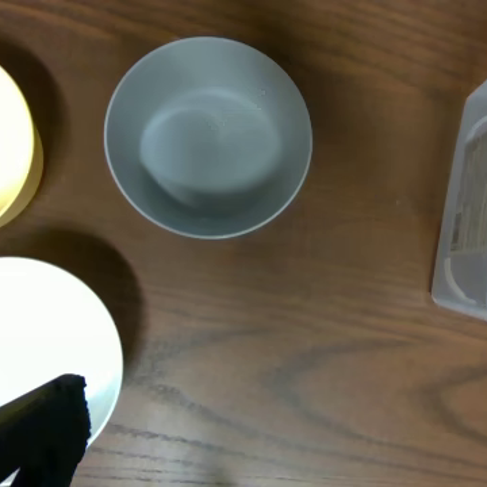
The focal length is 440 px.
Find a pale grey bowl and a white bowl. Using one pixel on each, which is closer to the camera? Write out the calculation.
Pale grey bowl: at (209, 126), depth: about 30.0 cm
White bowl: at (4, 326), depth: about 27.2 cm
Comparison: 27.2 < 30.0
Closer to the camera: white bowl
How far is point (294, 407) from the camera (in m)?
0.299
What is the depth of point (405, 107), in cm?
32.5
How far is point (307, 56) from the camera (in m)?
0.316
